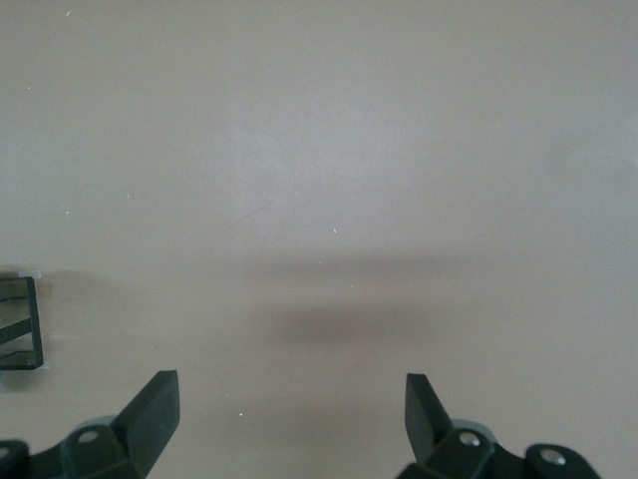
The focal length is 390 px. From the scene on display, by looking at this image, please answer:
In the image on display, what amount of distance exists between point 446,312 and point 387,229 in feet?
0.470

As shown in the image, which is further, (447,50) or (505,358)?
(505,358)

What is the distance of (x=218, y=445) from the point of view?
55.8 centimetres

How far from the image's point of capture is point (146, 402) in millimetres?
124

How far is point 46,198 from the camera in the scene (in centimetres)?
52.5

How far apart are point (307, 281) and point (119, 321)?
0.273 m

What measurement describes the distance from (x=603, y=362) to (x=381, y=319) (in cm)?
32.0

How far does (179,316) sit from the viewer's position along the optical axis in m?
0.540

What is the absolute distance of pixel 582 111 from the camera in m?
0.503

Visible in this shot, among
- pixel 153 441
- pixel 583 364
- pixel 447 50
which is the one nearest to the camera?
pixel 153 441

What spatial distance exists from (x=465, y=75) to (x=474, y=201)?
164mm

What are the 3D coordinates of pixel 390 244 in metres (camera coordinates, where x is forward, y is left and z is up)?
(0.525, -0.093, -0.005)

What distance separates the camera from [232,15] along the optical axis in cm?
49.6

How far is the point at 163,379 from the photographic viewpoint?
0.459 ft

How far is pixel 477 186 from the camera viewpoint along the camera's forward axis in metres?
0.515

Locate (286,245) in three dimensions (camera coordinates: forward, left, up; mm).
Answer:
(527, 48, -7)

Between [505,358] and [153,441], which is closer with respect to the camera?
[153,441]
